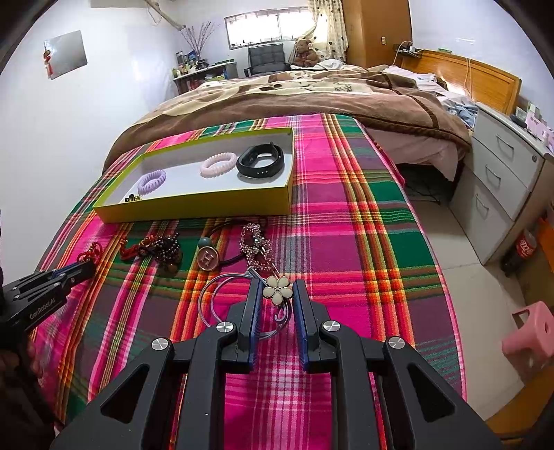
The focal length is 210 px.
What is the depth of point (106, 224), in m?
0.242
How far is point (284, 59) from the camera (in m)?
2.020
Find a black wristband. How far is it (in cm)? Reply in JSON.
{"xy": [247, 160], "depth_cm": 25.9}
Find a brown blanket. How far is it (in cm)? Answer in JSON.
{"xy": [387, 102], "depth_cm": 63.6}
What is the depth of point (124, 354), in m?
0.119
